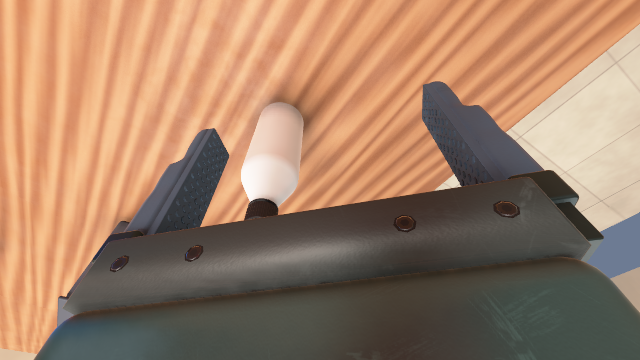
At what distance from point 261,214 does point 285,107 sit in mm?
180

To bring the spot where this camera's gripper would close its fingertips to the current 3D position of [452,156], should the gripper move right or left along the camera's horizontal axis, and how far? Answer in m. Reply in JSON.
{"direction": "right", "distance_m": 0.055}

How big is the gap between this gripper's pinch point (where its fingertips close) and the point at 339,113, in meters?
0.255

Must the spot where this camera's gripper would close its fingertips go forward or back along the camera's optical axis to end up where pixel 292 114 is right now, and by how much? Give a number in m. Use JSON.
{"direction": "forward", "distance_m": 0.215}

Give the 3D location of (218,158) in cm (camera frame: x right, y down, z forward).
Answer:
(-5.5, -1.2, 14.8)

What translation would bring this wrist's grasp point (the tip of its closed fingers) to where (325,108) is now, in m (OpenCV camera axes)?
(0.009, -0.071, 0.240)

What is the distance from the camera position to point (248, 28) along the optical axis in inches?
12.73

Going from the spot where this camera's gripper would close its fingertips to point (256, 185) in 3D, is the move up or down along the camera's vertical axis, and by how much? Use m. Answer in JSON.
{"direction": "down", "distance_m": 0.036}

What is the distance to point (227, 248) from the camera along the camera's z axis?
0.066m

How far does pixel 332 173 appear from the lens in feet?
1.533

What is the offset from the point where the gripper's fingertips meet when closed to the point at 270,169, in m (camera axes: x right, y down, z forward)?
(-0.049, 0.020, 0.127)

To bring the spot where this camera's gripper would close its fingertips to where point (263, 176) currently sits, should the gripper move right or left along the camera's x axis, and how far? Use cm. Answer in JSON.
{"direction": "left", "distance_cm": 5.5}

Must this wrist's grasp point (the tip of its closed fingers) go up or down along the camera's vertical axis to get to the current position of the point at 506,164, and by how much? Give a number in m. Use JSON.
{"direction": "down", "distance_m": 0.026}

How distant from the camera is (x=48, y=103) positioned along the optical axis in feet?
1.261

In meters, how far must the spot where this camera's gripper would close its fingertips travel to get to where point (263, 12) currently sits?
0.238

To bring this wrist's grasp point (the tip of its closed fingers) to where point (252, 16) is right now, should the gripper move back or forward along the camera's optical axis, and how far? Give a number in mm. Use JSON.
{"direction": "forward", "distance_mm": 166}

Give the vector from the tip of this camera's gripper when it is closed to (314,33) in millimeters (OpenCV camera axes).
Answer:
(-5, -144, 177)

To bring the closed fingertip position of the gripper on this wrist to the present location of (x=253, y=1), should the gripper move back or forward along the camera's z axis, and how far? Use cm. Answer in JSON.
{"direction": "forward", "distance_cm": 15.6}

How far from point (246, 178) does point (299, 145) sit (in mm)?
85

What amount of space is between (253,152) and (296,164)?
48 mm
